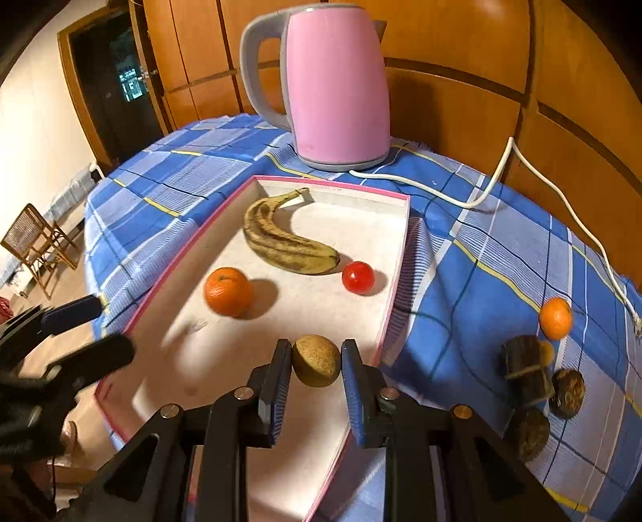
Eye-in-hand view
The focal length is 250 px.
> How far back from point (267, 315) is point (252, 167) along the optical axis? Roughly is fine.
roughly 13 cm
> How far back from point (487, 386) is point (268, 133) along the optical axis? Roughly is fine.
roughly 31 cm
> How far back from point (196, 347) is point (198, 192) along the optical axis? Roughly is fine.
roughly 16 cm
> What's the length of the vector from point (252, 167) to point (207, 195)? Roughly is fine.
roughly 8 cm
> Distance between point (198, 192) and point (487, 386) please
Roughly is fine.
roughly 43 cm
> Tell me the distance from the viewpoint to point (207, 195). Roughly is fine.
roughly 32 cm
